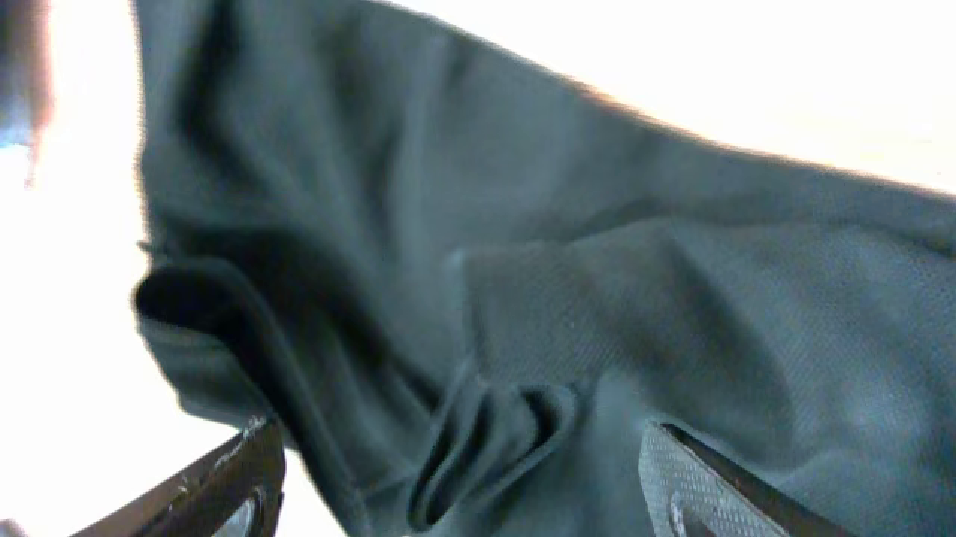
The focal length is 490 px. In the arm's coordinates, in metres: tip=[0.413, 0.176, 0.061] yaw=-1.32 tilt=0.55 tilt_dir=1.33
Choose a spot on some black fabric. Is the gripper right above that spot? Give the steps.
Black fabric: pixel (608, 319)
Going straight down, the gripper lands at: (543, 375)
Offset right in the image: about 0.014 m
Offset up in the image: about 0.015 m
Image right, in the arm's axes = (cos(yaw), sin(yaw)) = (cos(-1.32), sin(-1.32)) = (0.248, -0.969)
Image up, in the arm's axes = (-sin(yaw), cos(yaw)) = (0.969, 0.248)
Move = offset right * image right + offset up * image up = 0.014 * (0.248, -0.969) + 0.015 * (0.969, 0.248) = (0.018, -0.010) m
Target = tip + move = (0.413, 0.176) + (0.018, -0.010) = (0.431, 0.166) m
Distance to move = sqrt(0.018^2 + (-0.010)^2) = 0.021 m
Lined up (within 0.02 m)? 0.021 >= 0.02, so no
